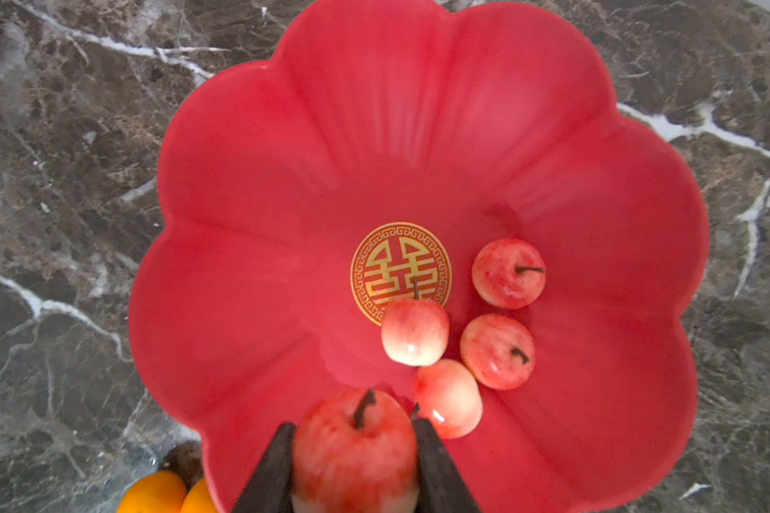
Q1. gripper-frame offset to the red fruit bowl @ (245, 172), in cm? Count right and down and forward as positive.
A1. (-5.9, -5.0, +10.6)

